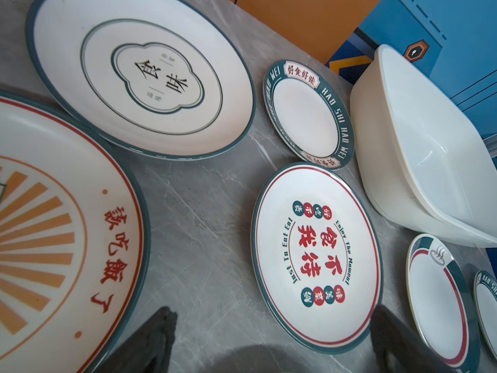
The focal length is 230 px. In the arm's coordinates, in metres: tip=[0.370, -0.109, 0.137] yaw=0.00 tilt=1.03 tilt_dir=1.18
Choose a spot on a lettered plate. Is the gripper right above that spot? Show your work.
Lettered plate: at (137, 64)
Going straight down, the gripper lands at: (190, 315)
Gap right in the image ≈ -0.089 m
Gap up in the image ≈ 0.217 m
Image right, in the arm's axes = (cos(yaw), sin(yaw)) = (cos(0.00), sin(0.00)) = (1.000, 0.000)
Image up, in the arm's axes = (-sin(yaw), cos(yaw)) = (0.000, 1.000)
Move = gap right × image right + gap up × image up = -0.089 × (1.000, 0.000) + 0.217 × (0.000, 1.000) = (-0.089, 0.217) m
Target = tip + move = (0.370, -0.109) + (-0.089, 0.217) = (0.281, 0.108) m
Distance to move = √((-0.089)² + 0.217²) = 0.235 m
Lined up (within 0.02 m)? 0.235 ≥ 0.02, so no
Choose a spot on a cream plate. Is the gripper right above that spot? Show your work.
Cream plate: at (316, 254)
Going straight down, the gripper lands at: (190, 315)
Gap right in the image ≈ 0.144 m
Gap up in the image ≈ 0.060 m
Image right, in the arm's axes = (cos(yaw), sin(yaw)) = (cos(0.00), sin(0.00)) = (1.000, 0.000)
Image up, in the arm's axes = (-sin(yaw), cos(yaw)) = (0.000, 1.000)
Move = gap right × image right + gap up × image up = 0.144 × (1.000, 0.000) + 0.060 × (0.000, 1.000) = (0.144, 0.060) m
Target = tip + move = (0.370, -0.109) + (0.144, 0.060) = (0.514, -0.049) m
Distance to move = √(0.144² + 0.060²) = 0.156 m
Lined up (within 0.02 m)? 0.156 ≥ 0.02, so no
